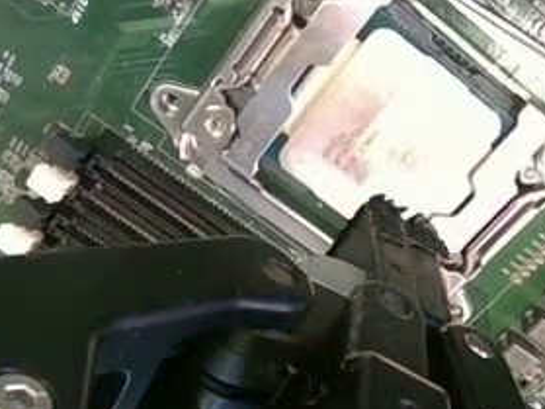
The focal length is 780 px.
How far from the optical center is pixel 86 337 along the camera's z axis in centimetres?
8.2

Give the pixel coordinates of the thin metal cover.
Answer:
[297, 51]

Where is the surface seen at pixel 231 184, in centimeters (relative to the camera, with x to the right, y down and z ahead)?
(-1.0, -0.5, 20.3)

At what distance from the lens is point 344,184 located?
0.192m

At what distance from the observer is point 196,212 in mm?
207

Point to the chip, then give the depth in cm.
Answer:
[389,118], 18.3 cm

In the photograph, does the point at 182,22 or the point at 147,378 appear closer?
the point at 147,378

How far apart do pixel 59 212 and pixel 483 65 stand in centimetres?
11.0

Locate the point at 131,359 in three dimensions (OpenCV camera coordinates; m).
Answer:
(-0.016, 0.018, 0.091)

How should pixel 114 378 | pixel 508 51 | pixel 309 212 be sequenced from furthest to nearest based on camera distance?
pixel 309 212 > pixel 508 51 > pixel 114 378

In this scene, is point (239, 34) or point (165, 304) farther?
point (239, 34)

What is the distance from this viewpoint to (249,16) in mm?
188

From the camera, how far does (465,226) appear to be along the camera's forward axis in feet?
0.636

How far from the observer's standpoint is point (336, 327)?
0.384ft

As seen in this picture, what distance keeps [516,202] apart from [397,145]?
0.110 ft

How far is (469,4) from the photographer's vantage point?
0.177 meters

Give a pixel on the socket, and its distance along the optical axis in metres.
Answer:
(223, 118), 0.191 metres

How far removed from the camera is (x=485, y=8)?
17.7 cm

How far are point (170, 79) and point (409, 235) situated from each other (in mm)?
77
